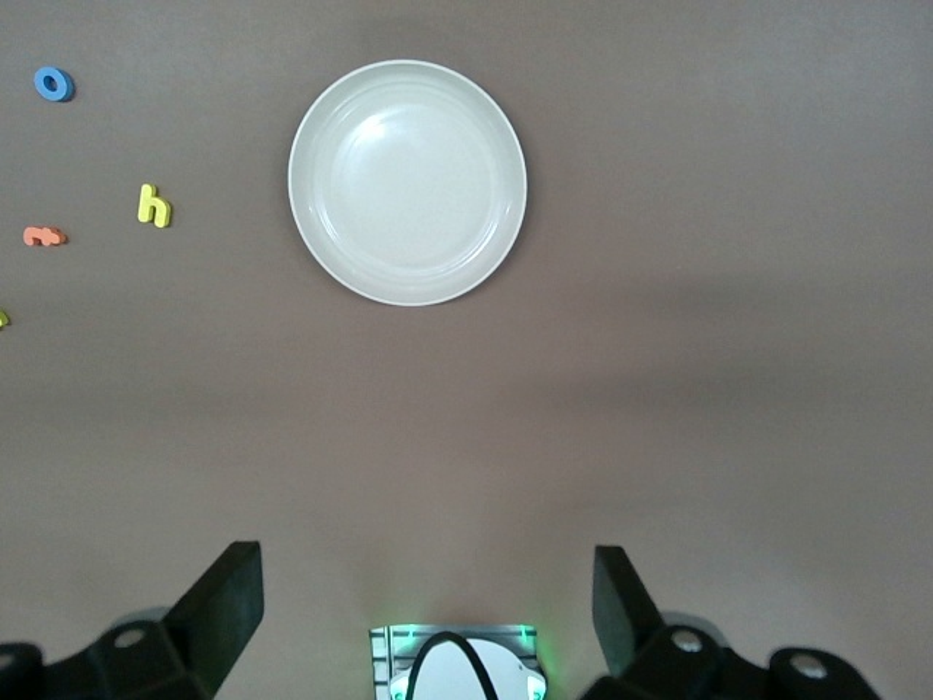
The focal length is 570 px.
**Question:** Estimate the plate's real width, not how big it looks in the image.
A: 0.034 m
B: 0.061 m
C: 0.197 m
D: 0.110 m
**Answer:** C: 0.197 m

